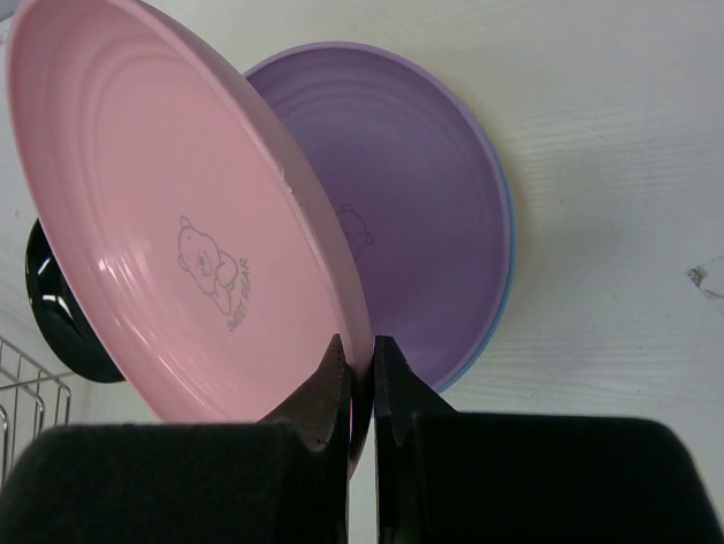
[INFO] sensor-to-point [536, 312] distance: 10 inches
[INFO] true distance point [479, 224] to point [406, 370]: 6 inches
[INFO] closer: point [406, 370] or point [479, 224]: Point [406, 370]
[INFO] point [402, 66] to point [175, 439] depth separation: 7 inches
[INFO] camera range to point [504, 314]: 10 inches
